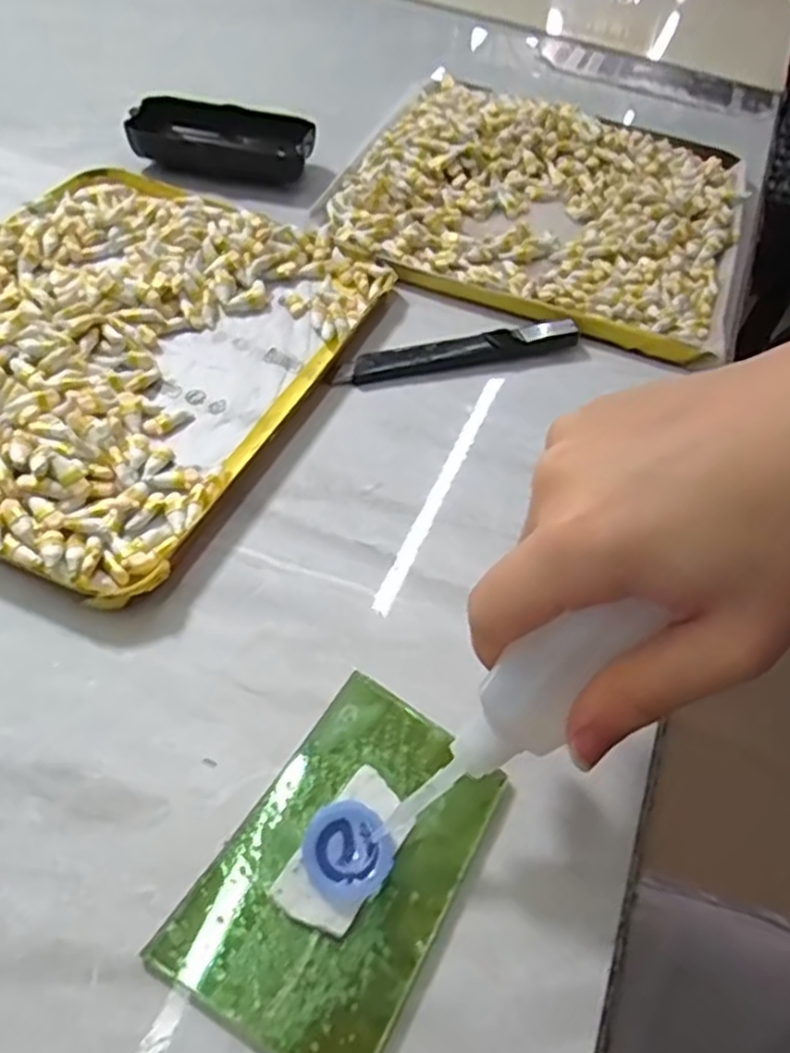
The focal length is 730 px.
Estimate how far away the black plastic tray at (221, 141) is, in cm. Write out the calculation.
Endpoints: (124, 125), (310, 155)
Physical span ≈ 11.9 cm
Span in the image = √((310 - 124)² + (155 - 125)²) = 188 px
Distance = focal length × physical span / span in the image = 730 × 11.9 / 188 = 46.2 cm
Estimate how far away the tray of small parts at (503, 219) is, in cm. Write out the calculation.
Endpoints: (316, 202), (723, 326)
Physical span ≈ 26.3 cm
Span in the image = √((723 - 316)² + (326 - 202)²) = 425 px
Distance = focal length × physical span / span in the image = 730 × 26.3 / 425 = 45.2 cm
